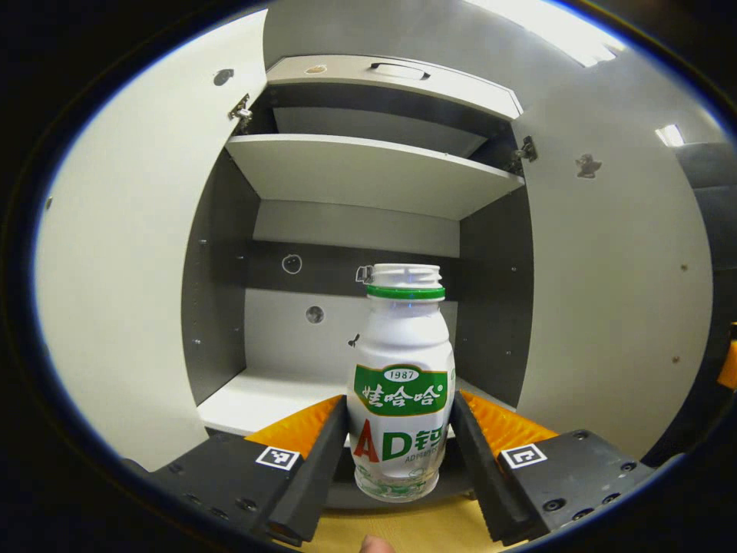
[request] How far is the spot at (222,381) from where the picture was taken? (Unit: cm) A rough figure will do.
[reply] About 35cm.
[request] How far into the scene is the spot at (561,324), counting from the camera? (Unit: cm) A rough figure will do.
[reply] About 24cm.
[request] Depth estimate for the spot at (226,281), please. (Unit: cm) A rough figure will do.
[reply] About 40cm.
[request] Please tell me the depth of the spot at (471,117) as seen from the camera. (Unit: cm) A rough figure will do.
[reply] About 36cm.
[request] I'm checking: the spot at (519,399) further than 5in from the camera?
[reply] Yes.
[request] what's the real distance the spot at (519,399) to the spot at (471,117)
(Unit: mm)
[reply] About 595mm.
